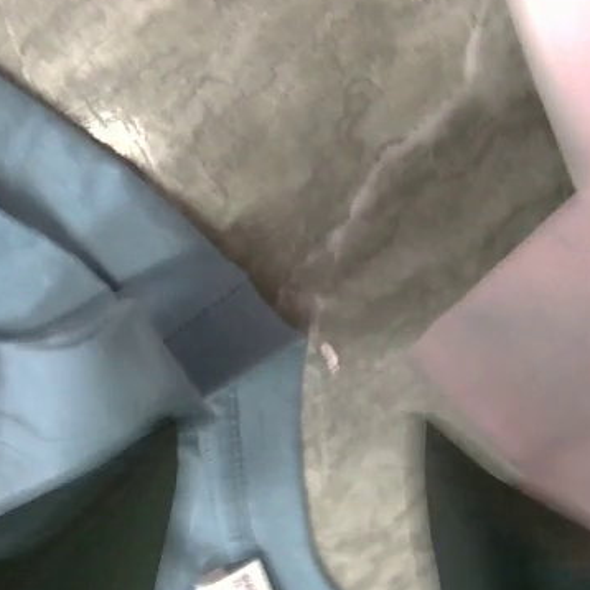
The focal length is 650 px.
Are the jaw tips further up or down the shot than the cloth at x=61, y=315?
down

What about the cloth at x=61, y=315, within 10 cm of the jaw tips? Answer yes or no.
yes

